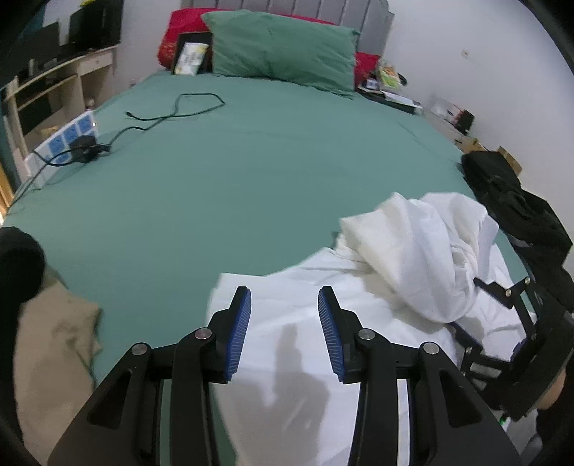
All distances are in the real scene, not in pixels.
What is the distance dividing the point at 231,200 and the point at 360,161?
0.844ft

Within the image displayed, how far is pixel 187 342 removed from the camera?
0.228 feet

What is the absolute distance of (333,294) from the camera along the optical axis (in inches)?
4.21

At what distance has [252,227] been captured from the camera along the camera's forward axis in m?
0.231

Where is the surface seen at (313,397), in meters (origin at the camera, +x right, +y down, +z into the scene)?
(0.021, 0.116, 0.127)

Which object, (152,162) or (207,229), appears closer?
(207,229)

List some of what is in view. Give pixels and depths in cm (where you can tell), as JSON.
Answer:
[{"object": "tan garment", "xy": [54, 351]}, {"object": "black bag", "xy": [508, 201]}, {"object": "grey headboard", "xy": [322, 11]}, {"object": "black cable", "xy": [179, 110]}, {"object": "power strip", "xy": [65, 139]}, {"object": "green pillow", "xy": [283, 50], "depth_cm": 63.4}]

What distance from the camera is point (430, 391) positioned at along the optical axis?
0.044 metres

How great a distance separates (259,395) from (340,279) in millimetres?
121

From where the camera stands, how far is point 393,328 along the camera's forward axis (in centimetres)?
17.0

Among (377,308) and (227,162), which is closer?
(377,308)

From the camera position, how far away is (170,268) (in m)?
0.183

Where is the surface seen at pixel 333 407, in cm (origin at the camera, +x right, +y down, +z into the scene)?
(3.6, 12.4, 12.3)

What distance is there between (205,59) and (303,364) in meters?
1.094

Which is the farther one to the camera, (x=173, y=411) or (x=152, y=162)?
(x=152, y=162)

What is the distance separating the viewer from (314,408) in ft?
0.397

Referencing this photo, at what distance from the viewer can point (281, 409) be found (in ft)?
0.393

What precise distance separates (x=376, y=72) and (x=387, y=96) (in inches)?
8.14
